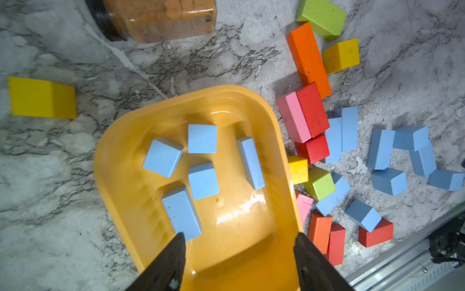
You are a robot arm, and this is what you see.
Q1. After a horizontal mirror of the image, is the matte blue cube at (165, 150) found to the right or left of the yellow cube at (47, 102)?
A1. left

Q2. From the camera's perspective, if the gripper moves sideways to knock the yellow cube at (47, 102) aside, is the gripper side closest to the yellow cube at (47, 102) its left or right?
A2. left

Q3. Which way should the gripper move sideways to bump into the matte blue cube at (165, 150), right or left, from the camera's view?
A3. left

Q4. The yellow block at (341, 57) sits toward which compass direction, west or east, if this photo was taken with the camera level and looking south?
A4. west

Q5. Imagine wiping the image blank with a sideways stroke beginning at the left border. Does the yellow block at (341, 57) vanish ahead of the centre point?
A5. no

